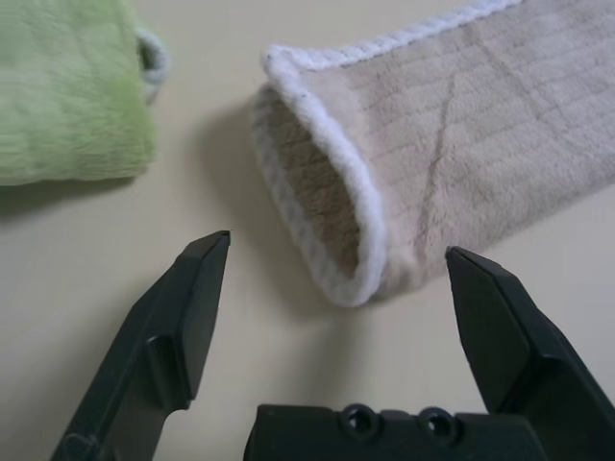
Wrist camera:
is the point at (544, 129) further away than 25cm from cam
Return a boolean. Answer: false
In this picture, how far from the camera is the point at (416, 104)? Answer: 17.1cm
Check: the point at (135, 365) nearer than 5cm to camera? Return a boolean. Answer: false
distance camera the point at (527, 105) Answer: 17.5cm
At what distance from the camera does the point at (290, 208) appear? Answer: 16.3cm
What's the depth of the point at (292, 223) in this frame? Answer: 16.2cm
